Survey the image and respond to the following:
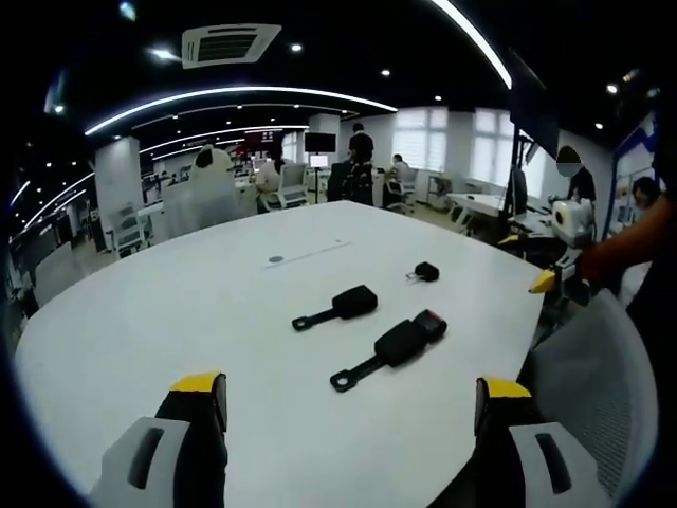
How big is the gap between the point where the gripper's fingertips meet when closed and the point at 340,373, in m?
0.190

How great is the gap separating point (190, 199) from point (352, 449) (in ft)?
4.460

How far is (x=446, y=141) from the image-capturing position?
11.980 feet

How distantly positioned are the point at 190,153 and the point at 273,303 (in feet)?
22.285

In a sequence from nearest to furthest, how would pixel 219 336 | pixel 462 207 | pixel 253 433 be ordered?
pixel 253 433 < pixel 219 336 < pixel 462 207

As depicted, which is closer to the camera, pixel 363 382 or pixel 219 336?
pixel 363 382

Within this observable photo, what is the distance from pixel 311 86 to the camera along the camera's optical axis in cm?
335.4

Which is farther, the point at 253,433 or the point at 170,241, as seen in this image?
the point at 170,241

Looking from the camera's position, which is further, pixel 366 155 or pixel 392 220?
pixel 366 155

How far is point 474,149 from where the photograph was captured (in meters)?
3.291

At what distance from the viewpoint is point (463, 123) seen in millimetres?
3223

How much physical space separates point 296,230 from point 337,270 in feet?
1.212

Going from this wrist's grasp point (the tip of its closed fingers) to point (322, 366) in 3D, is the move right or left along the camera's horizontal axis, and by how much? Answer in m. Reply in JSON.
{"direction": "left", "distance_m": 0.042}

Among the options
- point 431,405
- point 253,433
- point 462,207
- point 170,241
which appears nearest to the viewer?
point 253,433

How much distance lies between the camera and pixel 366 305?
1.333 ft

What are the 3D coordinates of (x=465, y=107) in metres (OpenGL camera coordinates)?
(2.276, 3.184, -3.027)

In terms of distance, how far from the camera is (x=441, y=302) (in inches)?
17.30

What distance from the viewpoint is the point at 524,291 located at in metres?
0.467

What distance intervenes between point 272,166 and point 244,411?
2.885 meters

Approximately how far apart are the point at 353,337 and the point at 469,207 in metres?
2.000

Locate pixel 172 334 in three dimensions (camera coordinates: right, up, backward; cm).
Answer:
(-34.2, -12.4, -32.1)

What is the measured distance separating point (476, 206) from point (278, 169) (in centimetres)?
236.2

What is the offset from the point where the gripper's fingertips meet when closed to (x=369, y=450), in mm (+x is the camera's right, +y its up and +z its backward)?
(20, -142, -75)

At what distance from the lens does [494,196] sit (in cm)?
249.1

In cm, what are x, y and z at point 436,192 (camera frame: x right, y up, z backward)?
(183.4, 165.8, -423.1)

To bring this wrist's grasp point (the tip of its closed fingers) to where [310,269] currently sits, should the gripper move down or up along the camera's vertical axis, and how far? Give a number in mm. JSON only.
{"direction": "up", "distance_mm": 63}

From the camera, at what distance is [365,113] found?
4849mm
